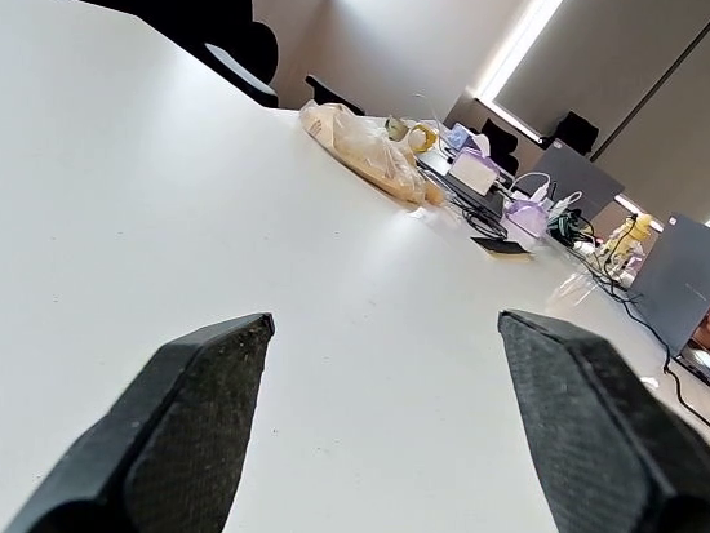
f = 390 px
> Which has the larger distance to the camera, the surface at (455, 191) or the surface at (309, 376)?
the surface at (455, 191)
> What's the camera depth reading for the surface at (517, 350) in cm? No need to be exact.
9 cm
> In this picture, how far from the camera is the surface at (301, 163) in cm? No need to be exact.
45 cm
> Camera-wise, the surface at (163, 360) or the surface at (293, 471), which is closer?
the surface at (163, 360)
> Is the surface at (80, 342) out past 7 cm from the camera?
yes
